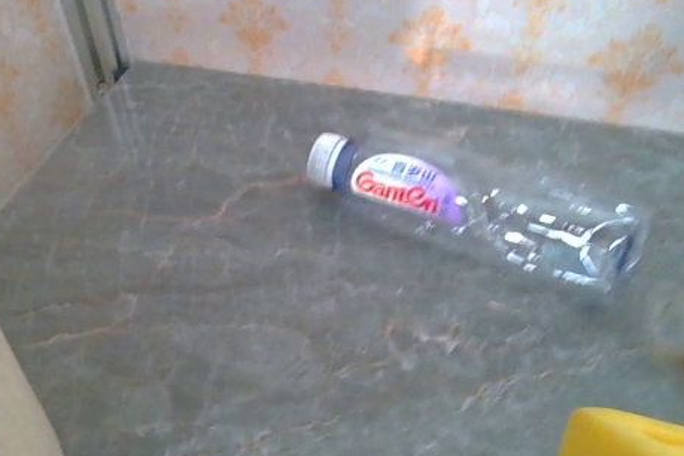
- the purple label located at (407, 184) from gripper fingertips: 24.2 cm
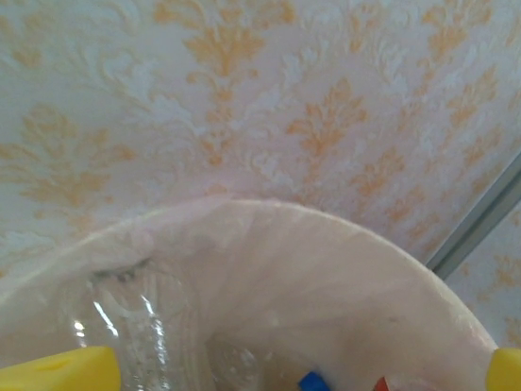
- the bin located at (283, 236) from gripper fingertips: 15.6 cm
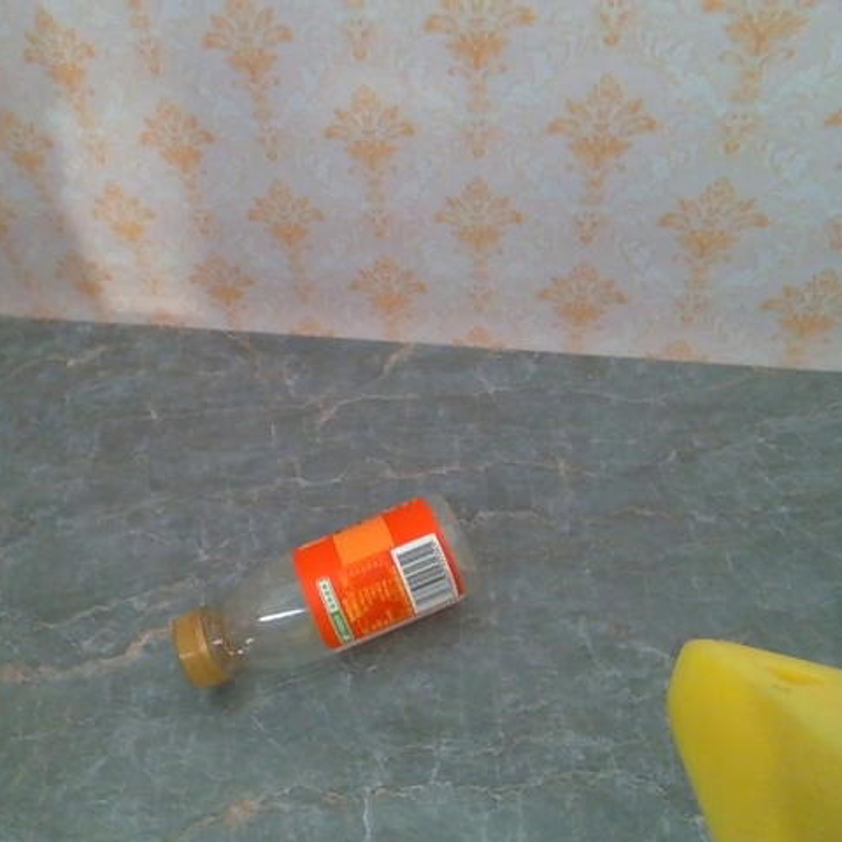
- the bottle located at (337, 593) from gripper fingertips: 25.0 cm
